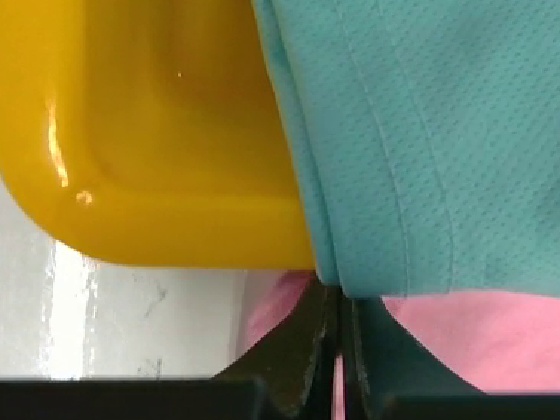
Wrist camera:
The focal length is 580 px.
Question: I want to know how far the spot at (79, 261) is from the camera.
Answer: Its depth is about 15.0cm.

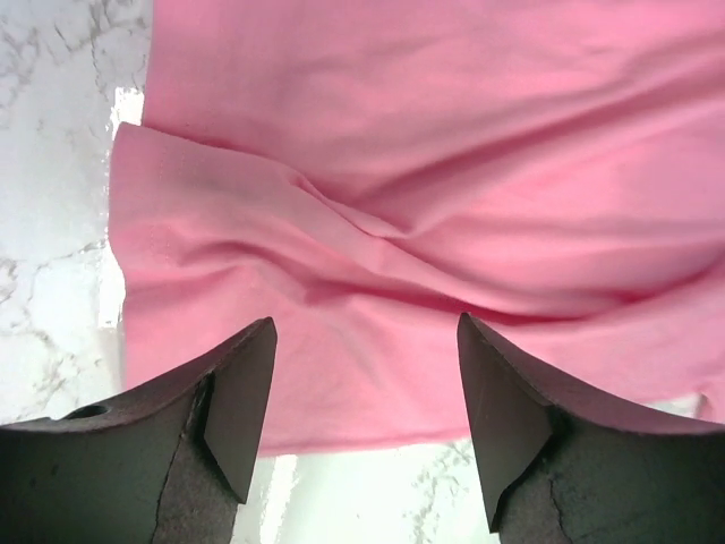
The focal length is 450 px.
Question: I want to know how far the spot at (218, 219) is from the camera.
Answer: Its depth is about 19.6cm.

